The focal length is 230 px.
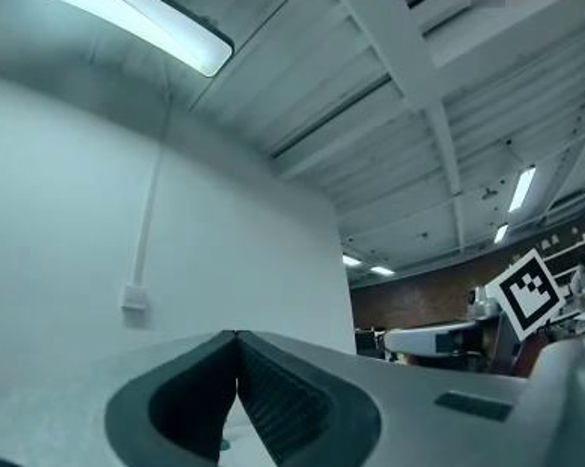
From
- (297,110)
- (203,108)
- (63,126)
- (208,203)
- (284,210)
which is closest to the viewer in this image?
(63,126)

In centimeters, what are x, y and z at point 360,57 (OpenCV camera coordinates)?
(47.5, -107.2, 121.0)

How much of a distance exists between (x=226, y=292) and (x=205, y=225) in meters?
0.377

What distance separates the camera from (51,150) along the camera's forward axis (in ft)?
1.891

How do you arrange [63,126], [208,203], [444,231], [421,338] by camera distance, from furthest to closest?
[444,231]
[208,203]
[63,126]
[421,338]

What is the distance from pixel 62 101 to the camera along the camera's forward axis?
0.631 metres

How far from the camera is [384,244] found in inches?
183.55

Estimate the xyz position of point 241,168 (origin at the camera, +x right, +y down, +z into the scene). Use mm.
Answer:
(-360, -473, 1573)

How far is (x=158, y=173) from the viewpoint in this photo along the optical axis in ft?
3.294

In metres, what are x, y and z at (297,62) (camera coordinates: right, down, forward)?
(0.075, -1.032, 1.186)

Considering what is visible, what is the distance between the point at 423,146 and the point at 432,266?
15.911 ft

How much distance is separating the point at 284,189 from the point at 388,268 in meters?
4.990

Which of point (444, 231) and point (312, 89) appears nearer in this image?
point (312, 89)

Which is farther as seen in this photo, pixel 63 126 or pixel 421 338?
pixel 63 126

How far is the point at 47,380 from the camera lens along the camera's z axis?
395mm

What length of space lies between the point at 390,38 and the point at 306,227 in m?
1.496

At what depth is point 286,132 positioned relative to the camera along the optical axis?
1720 mm

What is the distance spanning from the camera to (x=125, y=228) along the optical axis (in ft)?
2.617

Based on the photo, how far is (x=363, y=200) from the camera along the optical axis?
2898mm

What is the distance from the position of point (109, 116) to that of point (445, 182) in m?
3.354

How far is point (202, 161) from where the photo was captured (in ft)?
4.203

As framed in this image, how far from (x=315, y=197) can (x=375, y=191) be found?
83.8 centimetres

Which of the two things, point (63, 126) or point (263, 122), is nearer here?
point (63, 126)
